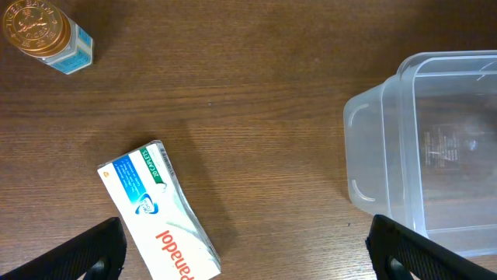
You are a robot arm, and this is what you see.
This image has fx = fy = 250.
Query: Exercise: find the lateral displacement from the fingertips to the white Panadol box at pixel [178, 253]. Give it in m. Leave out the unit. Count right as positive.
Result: -0.055
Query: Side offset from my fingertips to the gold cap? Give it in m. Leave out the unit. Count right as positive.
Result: -0.148
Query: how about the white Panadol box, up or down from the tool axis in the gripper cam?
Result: down
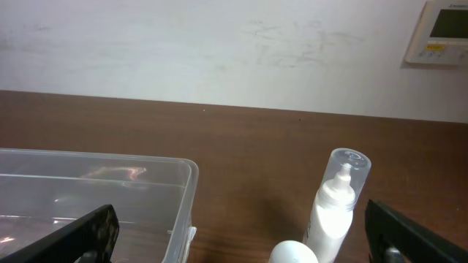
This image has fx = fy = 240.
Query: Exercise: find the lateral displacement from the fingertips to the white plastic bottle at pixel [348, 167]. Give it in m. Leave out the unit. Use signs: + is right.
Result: 0.089
